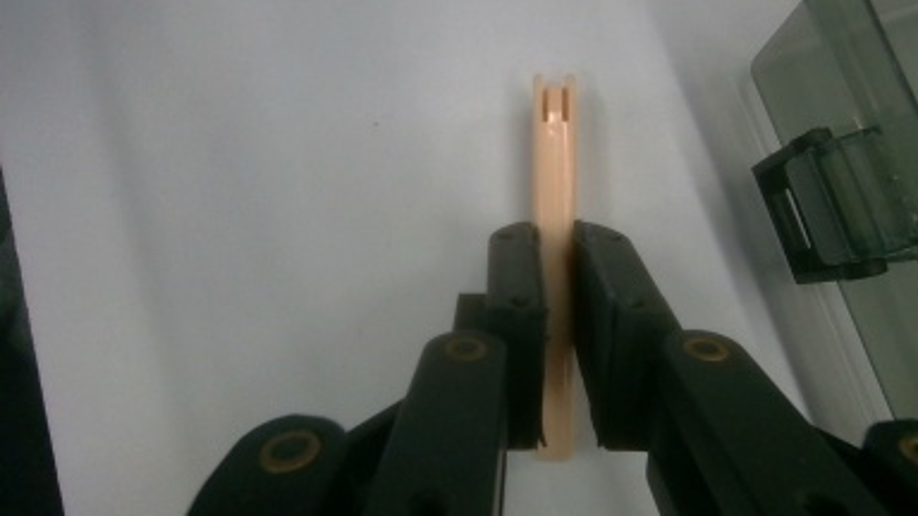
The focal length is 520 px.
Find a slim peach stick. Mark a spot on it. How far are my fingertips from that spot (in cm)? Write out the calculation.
Where the fingertips would meet: at (547, 259), depth: about 11.2 cm
Slim peach stick: at (553, 115), depth: about 9.7 cm
Forward = object depth - fingertip depth = 9.7 - 11.2 = -1.5 cm
Right of the fingertips: about 0.0 cm
Down from the fingertips: about -2.8 cm
Straight-line distance = sqrt(forward^2 + right^2 + down^2) = sqrt((-1.5)^2 + 0.0^2 + (-2.8)^2) = 3.2 cm
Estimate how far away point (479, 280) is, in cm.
12.0
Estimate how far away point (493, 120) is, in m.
0.125
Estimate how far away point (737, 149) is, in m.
0.120
